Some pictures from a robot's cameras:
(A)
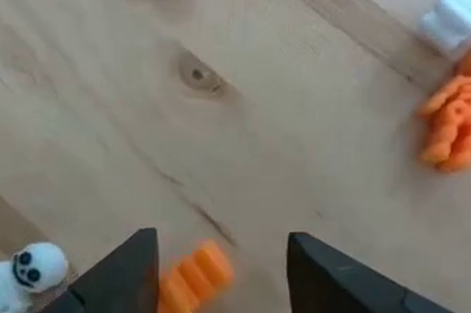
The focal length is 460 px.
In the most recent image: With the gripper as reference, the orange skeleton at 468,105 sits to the right.
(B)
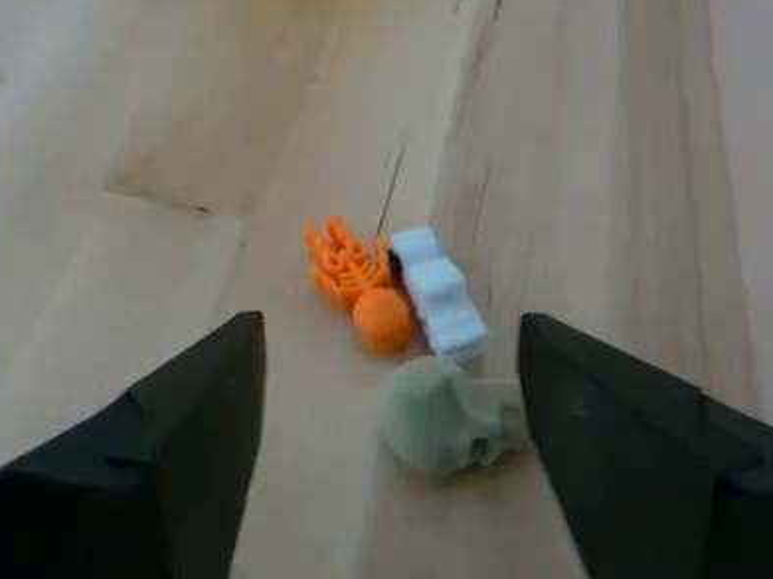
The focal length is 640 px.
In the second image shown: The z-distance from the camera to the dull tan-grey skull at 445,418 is 12.5 cm.
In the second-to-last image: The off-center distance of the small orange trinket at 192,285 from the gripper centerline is 0.9 cm left.
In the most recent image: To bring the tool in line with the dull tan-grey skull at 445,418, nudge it right.
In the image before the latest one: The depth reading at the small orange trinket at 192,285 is 11.3 cm.
